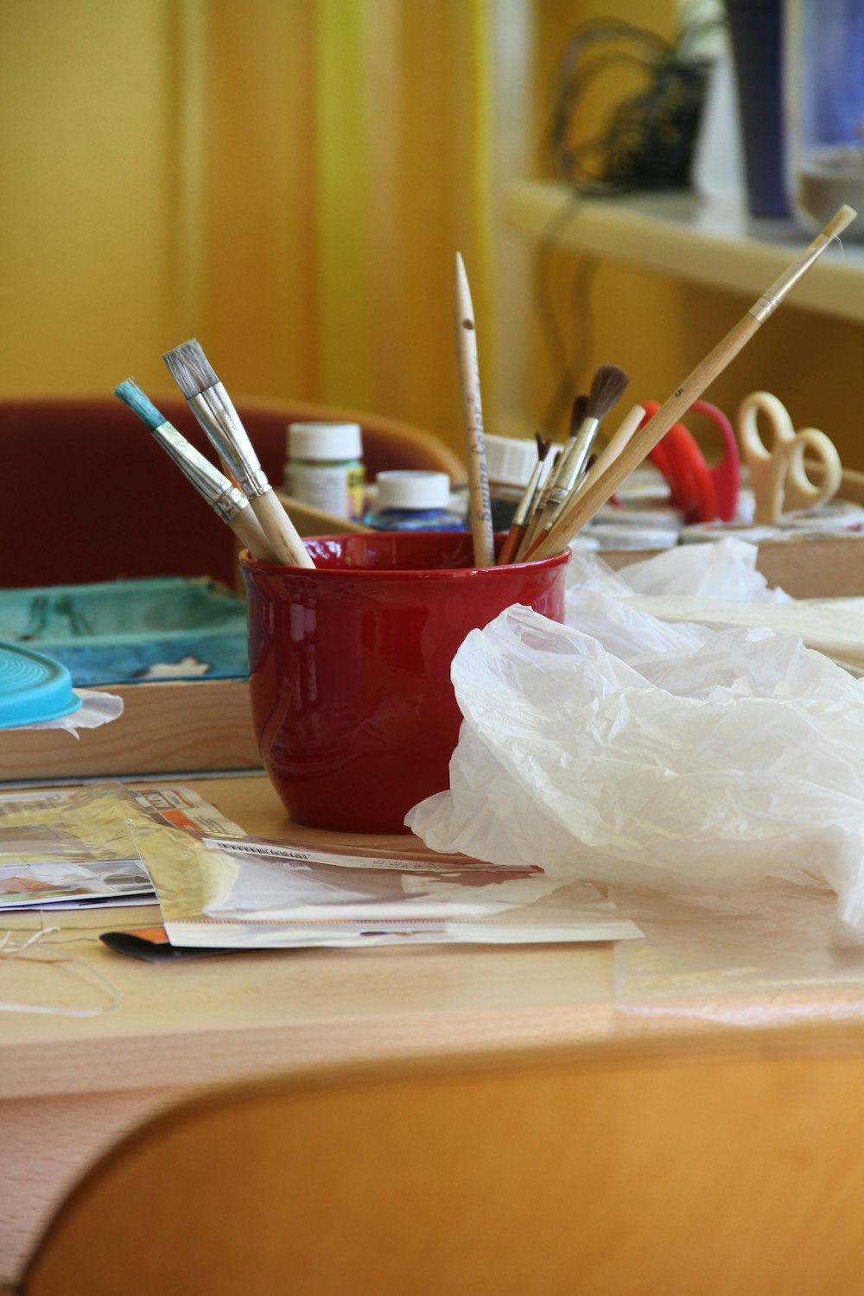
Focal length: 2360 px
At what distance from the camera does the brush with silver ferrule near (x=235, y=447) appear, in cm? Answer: 89.0
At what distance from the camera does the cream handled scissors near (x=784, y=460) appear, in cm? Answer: 125.6
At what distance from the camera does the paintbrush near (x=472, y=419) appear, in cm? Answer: 96.7
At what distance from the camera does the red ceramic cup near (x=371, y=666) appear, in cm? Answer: 89.2
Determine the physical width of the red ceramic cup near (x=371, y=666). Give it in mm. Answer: 123
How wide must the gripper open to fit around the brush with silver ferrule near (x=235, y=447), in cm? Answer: 1.2
